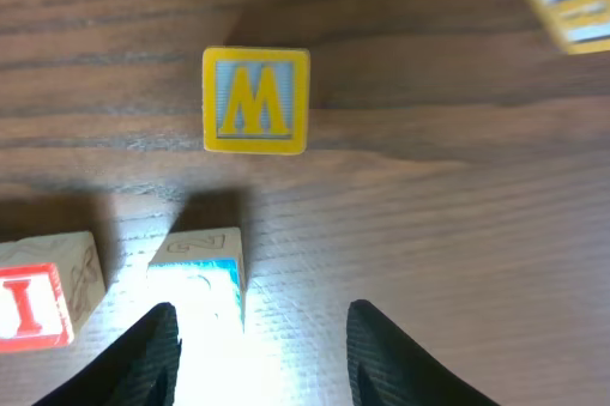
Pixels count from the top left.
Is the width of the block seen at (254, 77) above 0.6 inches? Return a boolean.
true
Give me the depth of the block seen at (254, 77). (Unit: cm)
11.2 centimeters
